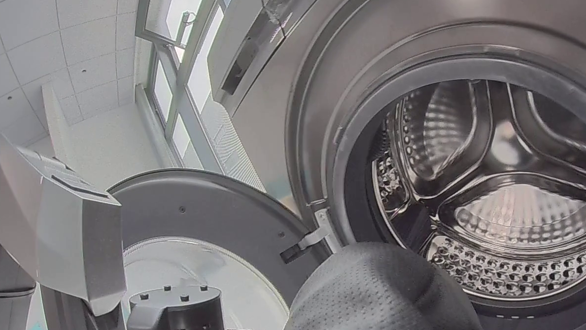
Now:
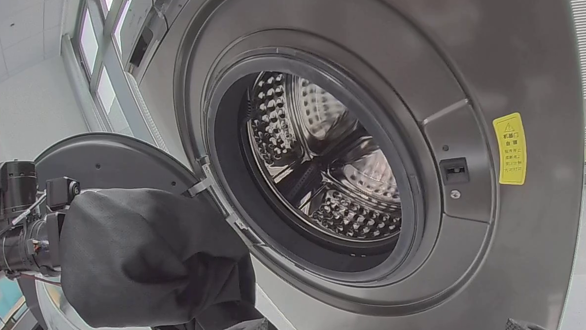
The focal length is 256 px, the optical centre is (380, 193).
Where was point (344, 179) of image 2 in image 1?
[456, 225]
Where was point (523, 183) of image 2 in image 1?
out of view
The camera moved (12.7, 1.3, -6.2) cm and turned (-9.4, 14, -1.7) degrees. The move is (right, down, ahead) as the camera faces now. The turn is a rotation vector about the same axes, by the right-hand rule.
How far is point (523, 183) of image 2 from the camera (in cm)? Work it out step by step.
In image 1: out of view, so can't triangulate
Estimated depth ≈ 18.0 cm
